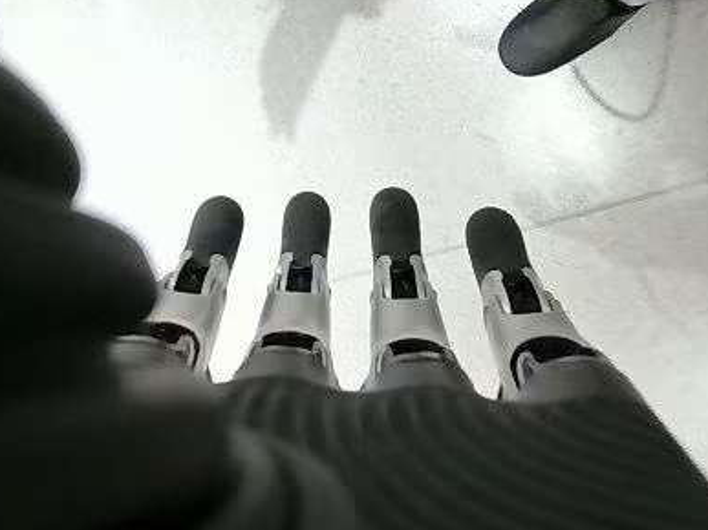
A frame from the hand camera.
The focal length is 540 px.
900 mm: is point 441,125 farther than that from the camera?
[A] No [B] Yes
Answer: [A] No
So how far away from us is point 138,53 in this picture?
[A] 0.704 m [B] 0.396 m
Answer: [A] 0.704 m
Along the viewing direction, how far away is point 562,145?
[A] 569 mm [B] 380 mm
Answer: [A] 569 mm
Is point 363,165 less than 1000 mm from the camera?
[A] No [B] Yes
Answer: [B] Yes
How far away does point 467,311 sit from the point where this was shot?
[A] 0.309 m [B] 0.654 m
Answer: [B] 0.654 m
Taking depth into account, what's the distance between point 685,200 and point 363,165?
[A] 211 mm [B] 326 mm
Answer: [B] 326 mm
